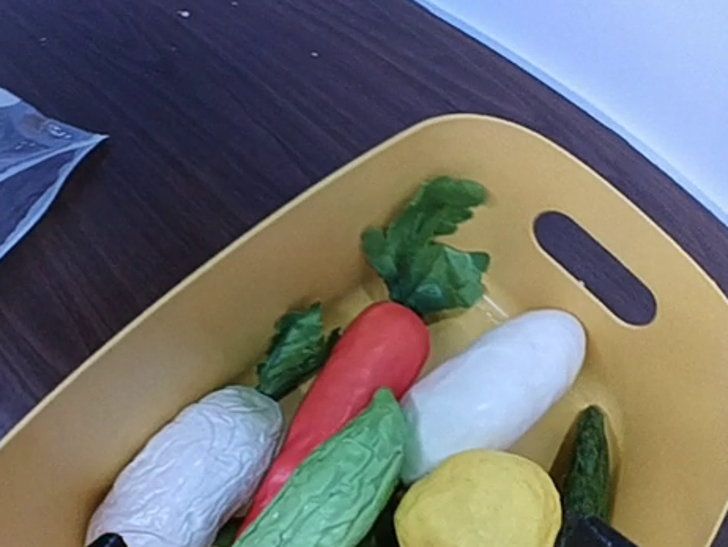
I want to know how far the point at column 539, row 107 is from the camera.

About 424 mm.

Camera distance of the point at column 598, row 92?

About 444 mm.

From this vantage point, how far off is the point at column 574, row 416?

About 296 mm.

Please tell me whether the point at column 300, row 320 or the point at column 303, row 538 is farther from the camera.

The point at column 300, row 320.

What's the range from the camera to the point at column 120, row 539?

About 87 mm.

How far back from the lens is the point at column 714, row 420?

About 206 mm.

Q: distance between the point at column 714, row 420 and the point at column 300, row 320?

About 211 mm.

